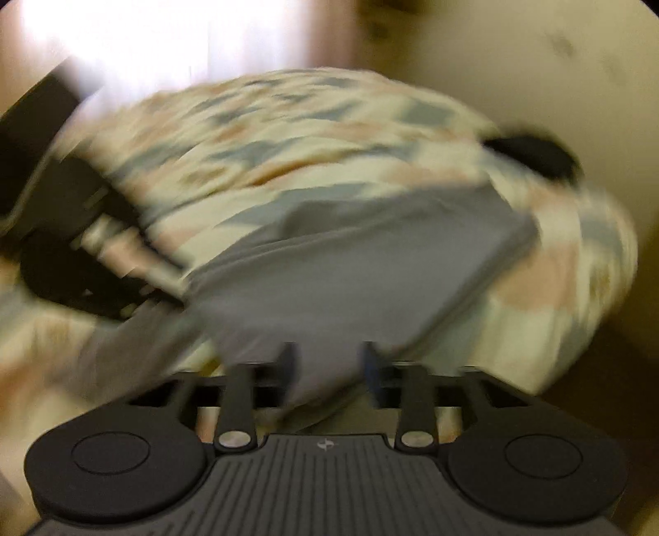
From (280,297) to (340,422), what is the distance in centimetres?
12.3

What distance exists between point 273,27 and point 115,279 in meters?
2.00

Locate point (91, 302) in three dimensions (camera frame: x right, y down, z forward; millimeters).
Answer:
(-147, 13, 153)

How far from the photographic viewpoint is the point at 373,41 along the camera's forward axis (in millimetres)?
1695

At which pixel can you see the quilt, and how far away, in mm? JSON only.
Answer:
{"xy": [288, 136], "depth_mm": 622}

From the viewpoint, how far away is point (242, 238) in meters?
0.32

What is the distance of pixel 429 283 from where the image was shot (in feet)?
0.91

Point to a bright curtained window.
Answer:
[144,32]

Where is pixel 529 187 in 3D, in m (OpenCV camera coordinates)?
(0.425, -0.195, 0.522)

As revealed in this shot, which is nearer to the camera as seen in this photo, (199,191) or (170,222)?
(170,222)

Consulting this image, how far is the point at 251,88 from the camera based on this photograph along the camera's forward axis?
37.99 inches

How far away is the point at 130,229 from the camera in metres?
0.20

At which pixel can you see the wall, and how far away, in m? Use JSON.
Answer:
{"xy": [535, 62], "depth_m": 1.046}

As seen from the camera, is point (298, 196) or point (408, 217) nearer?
point (408, 217)

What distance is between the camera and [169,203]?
43.5 cm

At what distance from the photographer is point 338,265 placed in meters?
0.30

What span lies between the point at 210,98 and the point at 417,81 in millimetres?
1643

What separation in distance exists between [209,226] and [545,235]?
0.48 meters

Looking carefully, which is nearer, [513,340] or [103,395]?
[103,395]

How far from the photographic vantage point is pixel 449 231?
0.34 metres
